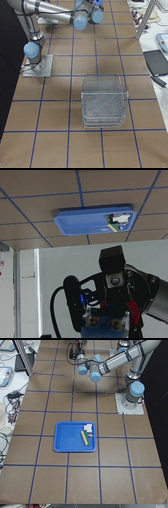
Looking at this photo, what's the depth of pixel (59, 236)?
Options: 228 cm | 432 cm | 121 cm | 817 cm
121 cm
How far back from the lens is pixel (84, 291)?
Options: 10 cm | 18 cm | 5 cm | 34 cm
34 cm
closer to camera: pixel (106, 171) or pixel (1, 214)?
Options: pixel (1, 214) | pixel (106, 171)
pixel (106, 171)
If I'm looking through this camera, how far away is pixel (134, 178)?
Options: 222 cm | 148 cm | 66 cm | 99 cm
66 cm
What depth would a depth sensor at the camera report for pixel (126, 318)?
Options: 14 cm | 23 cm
14 cm
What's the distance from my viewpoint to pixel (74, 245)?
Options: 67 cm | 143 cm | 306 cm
143 cm
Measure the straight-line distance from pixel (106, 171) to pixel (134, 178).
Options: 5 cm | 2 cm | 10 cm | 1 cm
10 cm
